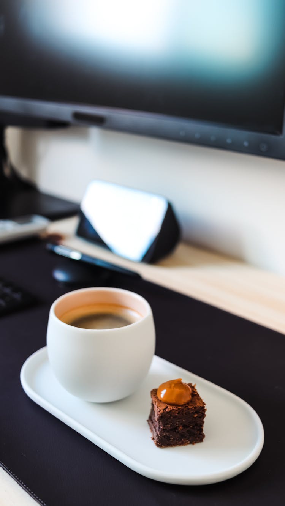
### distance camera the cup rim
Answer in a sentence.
I'd estimate 64.8 centimetres.

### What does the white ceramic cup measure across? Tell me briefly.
roughly 8.1 centimetres

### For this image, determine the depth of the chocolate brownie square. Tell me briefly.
Estimated at 55.8 centimetres.

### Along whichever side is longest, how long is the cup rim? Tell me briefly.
Around 8.1 centimetres, longest side.

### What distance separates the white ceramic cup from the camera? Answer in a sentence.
It's roughly 57.0 centimetres from the lens.

